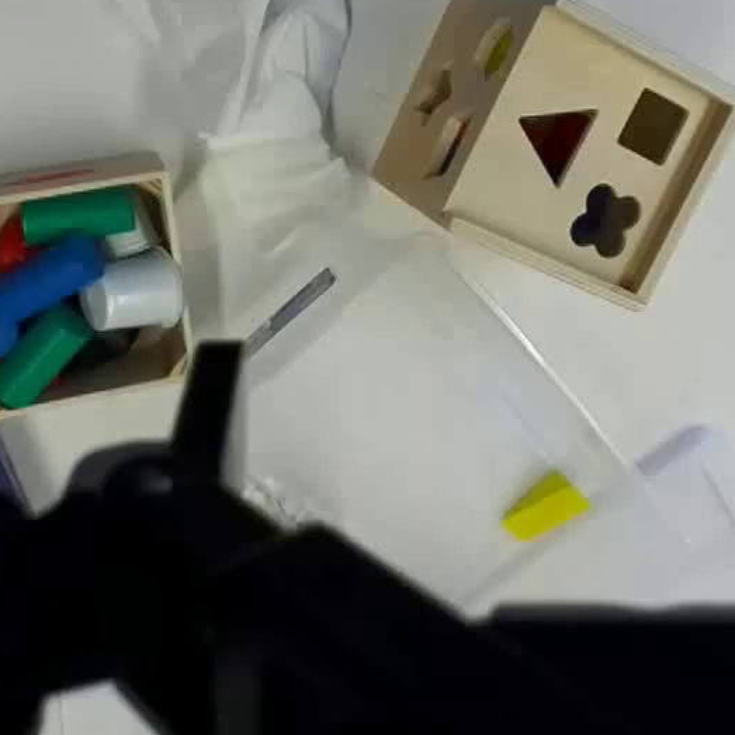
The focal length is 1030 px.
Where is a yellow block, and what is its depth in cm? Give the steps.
Location: (545, 508)
Opposite edges: (515, 539), (572, 482)
Size in the image = sqrt((572 - 515)**2 + (539 - 482)**2) = 81 px
Real size ~ 6.3 cm
Distance = focal length * real size / size in the image = 1030 * 6.3 / 81 = 80.1 cm
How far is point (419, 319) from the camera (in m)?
0.736
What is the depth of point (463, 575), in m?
0.812
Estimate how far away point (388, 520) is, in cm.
77.9
